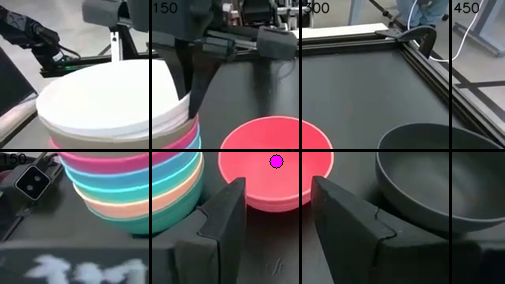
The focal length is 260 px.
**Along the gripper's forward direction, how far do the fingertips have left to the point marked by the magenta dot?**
~25.9 centimeters

